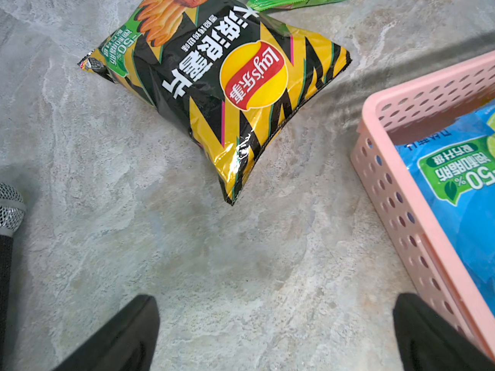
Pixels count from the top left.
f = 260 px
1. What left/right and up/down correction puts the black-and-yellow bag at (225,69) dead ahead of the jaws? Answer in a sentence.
To aim the arm at the black-and-yellow bag at (225,69), jog it 4.2 cm left and 5.5 cm up.
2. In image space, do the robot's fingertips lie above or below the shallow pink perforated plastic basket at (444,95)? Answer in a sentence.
The robot's fingertips appear below the shallow pink perforated plastic basket at (444,95) in the frame.
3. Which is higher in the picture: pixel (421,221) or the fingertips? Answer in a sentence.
In the picture, pixel (421,221) appears higher than the fingertips.
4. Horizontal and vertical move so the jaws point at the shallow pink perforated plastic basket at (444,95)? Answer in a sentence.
For the TCP to aim directly at the shallow pink perforated plastic basket at (444,95), the required in-plane correction is 14.5 cm right and 3.5 cm up.
